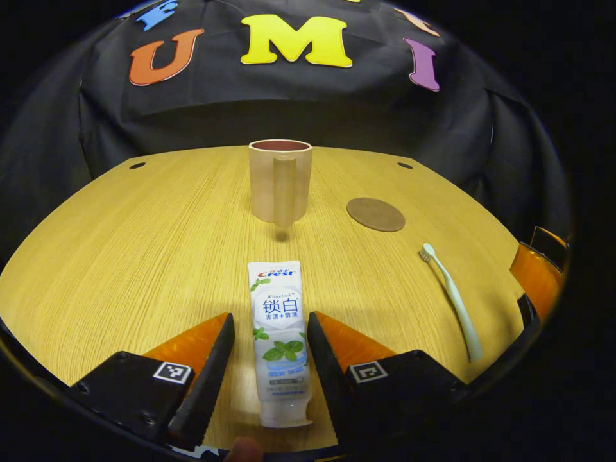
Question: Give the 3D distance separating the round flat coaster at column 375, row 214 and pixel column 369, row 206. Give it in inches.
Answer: approx. 0.8 in

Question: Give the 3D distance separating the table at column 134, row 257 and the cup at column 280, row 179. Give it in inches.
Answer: approx. 7.1 in

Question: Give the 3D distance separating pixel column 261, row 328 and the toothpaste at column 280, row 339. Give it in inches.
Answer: approx. 0.6 in

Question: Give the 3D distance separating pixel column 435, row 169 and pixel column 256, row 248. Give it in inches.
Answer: approx. 29.4 in

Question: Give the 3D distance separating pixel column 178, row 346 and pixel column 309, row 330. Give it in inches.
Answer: approx. 3.5 in

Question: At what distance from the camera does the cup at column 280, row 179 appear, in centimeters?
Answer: approx. 17.4 cm

